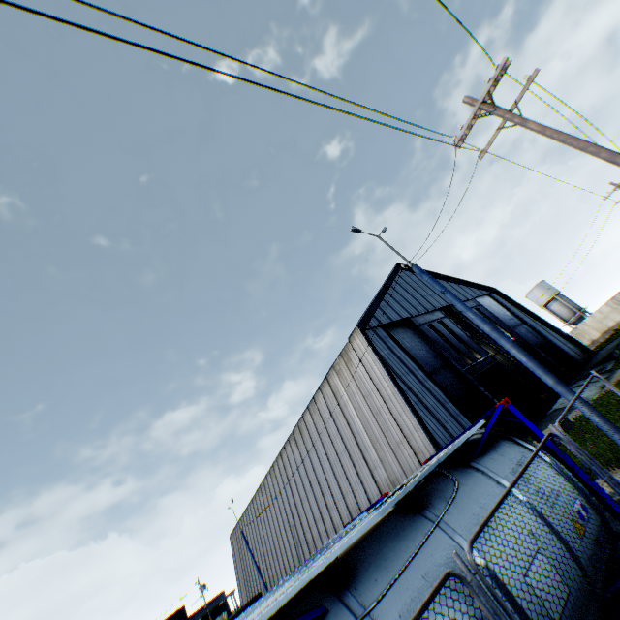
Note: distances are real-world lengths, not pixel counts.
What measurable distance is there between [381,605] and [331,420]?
2106cm

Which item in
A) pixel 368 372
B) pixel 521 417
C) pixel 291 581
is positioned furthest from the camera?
pixel 368 372

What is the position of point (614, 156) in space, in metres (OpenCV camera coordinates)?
(7.13, -3.59, 7.26)

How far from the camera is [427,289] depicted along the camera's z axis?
97.9 ft

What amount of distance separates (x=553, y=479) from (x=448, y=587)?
3.15 metres

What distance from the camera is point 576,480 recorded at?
5492 millimetres

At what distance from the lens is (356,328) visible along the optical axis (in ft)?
69.2

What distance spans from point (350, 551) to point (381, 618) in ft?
2.83

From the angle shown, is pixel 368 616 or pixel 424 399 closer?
pixel 368 616

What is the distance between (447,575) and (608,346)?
36.5 meters

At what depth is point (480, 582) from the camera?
11.2 feet

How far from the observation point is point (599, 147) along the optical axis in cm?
747

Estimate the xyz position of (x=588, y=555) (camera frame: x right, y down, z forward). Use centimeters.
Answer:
(412, 363, 458)

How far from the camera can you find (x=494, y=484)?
16.3ft

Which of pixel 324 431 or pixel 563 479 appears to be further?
pixel 324 431

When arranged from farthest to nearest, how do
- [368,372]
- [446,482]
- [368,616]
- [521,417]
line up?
1. [368,372]
2. [521,417]
3. [446,482]
4. [368,616]

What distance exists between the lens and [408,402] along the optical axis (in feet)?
58.2

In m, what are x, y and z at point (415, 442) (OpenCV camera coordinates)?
(5.64, 7.09, 16.62)

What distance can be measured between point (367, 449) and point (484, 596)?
1781cm

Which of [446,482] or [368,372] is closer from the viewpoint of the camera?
[446,482]

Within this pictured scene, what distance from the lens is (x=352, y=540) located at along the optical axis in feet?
12.0

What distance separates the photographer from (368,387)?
1995 cm

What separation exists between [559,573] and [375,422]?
616 inches
